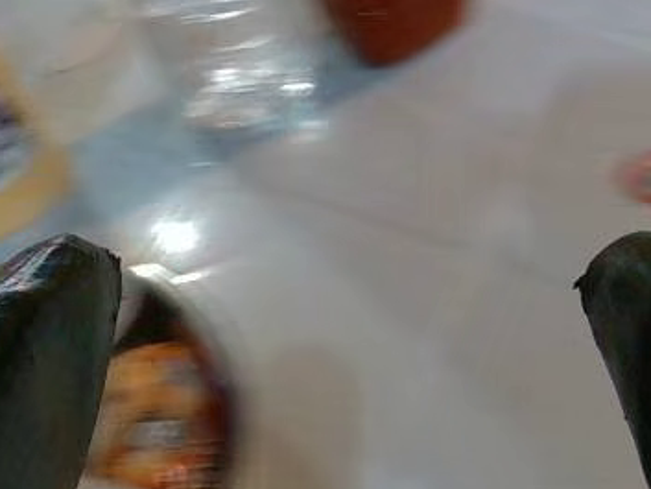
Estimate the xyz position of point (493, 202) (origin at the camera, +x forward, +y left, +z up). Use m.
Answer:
(0.223, -0.050, 0.013)

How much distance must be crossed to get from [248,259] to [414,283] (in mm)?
59

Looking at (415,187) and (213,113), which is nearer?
(415,187)

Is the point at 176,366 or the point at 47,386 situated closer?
the point at 47,386

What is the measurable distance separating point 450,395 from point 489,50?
15.2 cm

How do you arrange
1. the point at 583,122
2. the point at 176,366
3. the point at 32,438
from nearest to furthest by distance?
1. the point at 32,438
2. the point at 176,366
3. the point at 583,122

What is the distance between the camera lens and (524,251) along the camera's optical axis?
20.6 centimetres

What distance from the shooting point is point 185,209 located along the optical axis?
0.887ft

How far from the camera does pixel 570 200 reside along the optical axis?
21.4cm

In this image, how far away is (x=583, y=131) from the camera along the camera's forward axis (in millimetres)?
232

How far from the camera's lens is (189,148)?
29.9 cm

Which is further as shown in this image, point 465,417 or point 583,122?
point 583,122

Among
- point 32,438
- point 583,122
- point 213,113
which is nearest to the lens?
point 32,438

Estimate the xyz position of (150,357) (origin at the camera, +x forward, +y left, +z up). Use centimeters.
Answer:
(17.2, 4.1, -2.6)

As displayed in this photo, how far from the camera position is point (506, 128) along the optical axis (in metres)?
0.245

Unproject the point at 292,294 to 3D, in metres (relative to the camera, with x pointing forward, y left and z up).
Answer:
(0.221, 0.010, -0.015)

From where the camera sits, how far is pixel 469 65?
0.277m

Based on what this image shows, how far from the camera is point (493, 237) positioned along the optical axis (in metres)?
0.213

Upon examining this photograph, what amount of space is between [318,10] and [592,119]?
106 mm

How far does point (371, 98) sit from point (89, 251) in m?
0.206

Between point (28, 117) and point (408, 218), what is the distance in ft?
0.502

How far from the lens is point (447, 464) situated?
6.62 inches

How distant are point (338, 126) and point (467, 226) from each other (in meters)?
0.080
